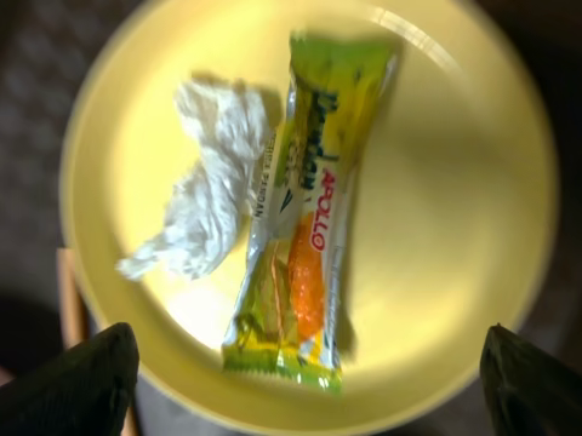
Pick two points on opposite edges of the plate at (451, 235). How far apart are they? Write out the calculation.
True size ≈ 18.8 cm
Edges: (63, 216), (554, 216)
Size in pixels = 554 - 63 = 491 px
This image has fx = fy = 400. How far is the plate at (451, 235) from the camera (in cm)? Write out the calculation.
Distance = focal length × true size / size in pixels = 400 × 18.8 / 491 = 15.3 cm
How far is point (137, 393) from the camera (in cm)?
18.1
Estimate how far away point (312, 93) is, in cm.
15.3
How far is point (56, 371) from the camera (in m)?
0.072
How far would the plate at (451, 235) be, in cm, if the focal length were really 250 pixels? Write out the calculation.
Distance = focal length × true size / size in pixels = 250 × 18.8 / 491 = 9.6 cm
